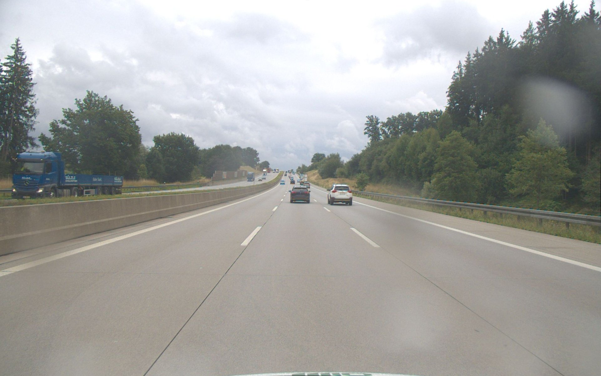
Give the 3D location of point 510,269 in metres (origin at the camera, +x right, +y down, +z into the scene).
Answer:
(3.92, 1.55, 9.66)

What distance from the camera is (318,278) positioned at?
28.2 ft

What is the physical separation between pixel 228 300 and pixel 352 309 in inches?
66.5

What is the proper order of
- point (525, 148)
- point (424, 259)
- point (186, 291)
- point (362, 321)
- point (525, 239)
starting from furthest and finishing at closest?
1. point (525, 148)
2. point (525, 239)
3. point (424, 259)
4. point (186, 291)
5. point (362, 321)

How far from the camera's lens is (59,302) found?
6595mm

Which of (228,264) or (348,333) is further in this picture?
(228,264)

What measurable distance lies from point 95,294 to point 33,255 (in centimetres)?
460

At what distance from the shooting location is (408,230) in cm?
1808

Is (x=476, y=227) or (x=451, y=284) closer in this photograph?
(x=451, y=284)

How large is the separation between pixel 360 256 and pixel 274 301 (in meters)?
4.82

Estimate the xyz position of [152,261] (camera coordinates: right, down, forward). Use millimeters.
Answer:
(-3070, 1467, 10132)

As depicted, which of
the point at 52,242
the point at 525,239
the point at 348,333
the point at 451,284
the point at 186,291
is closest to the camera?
the point at 348,333

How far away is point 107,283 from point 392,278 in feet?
15.3

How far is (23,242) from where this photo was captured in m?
11.6

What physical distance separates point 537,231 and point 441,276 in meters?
11.3

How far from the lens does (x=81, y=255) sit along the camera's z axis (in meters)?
10.9

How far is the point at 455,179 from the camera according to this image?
6196 centimetres

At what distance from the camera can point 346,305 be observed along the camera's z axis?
660 centimetres

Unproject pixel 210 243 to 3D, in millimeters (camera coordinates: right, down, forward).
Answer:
(-2500, 1481, 13352)

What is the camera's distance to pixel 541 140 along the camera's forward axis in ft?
182

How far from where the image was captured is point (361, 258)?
430 inches

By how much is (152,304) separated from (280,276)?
2699mm

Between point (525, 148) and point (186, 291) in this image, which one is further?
point (525, 148)
